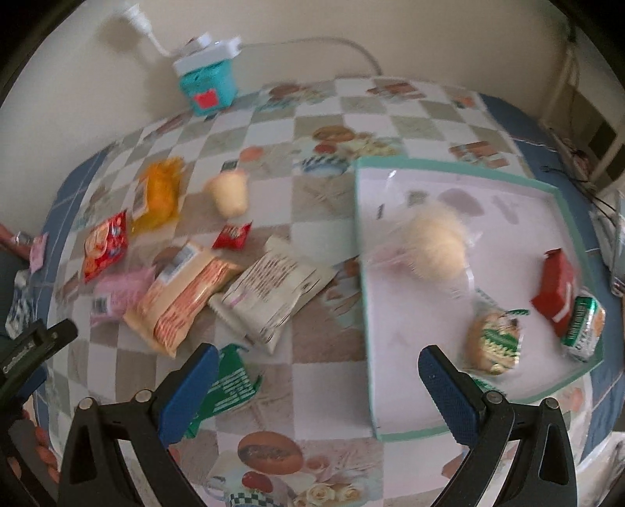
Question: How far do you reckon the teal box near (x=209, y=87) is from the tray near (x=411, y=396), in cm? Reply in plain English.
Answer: Estimated: 47.5 centimeters.

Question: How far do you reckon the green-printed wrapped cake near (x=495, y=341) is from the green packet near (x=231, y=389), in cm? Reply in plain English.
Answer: Estimated: 19.5 centimeters.

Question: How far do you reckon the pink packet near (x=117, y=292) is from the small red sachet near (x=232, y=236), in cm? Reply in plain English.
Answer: Estimated: 12.8 centimeters.

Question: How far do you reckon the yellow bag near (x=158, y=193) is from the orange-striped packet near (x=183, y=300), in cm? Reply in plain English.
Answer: Estimated: 13.7 centimeters.

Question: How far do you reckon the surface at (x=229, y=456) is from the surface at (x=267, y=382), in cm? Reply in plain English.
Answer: Estimated: 7.7 centimeters.

